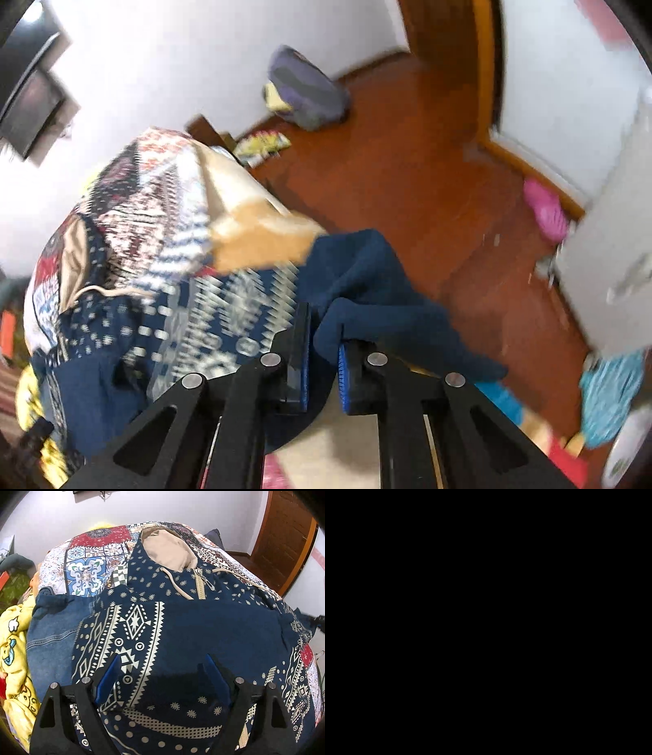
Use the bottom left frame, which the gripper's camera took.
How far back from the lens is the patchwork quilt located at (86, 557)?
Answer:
The depth of the patchwork quilt located at (86, 557) is 293 millimetres.
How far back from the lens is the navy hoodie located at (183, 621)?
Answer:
The depth of the navy hoodie located at (183, 621) is 173 millimetres.
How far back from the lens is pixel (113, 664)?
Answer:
The depth of pixel (113, 664) is 89 millimetres.
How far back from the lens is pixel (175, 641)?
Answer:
The depth of pixel (175, 641) is 161 millimetres.
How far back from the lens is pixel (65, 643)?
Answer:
The depth of pixel (65, 643) is 203 millimetres.
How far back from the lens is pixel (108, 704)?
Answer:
The depth of pixel (108, 704) is 118 millimetres.
